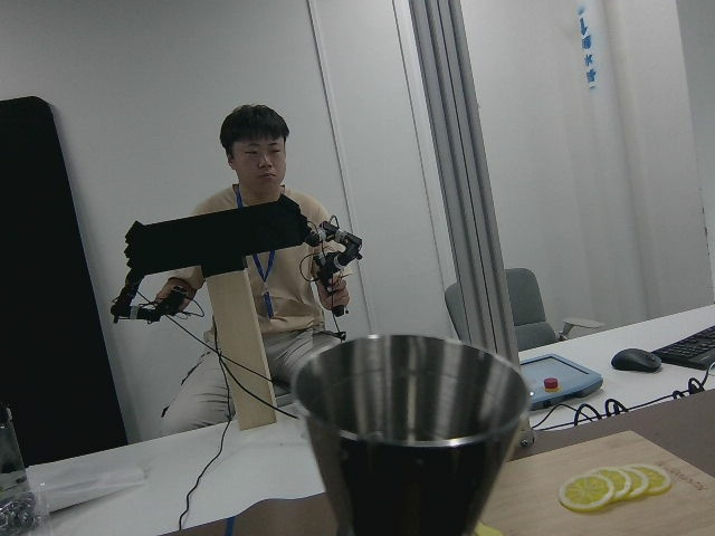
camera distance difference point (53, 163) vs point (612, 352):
95 cm.
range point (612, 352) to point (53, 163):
233 cm.
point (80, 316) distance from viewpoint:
234 cm.
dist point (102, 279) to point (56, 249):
23 cm.
